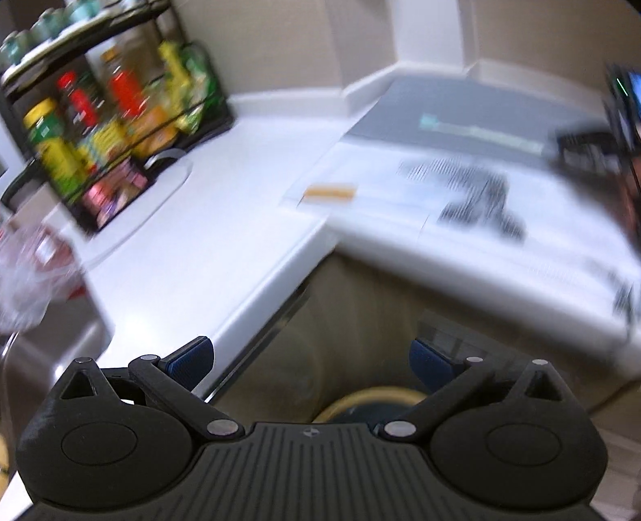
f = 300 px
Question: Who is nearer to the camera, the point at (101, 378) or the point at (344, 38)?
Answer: The point at (101, 378).

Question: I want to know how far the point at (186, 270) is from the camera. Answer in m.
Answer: 0.310 metres.

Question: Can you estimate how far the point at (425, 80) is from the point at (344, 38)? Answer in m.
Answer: 0.194 metres.

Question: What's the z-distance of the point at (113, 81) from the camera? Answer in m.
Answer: 0.394 metres.

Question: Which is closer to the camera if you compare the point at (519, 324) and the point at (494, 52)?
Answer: The point at (519, 324).

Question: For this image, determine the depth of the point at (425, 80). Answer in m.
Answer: 0.498 metres.

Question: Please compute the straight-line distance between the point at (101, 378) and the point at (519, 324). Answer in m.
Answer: 0.334 metres.

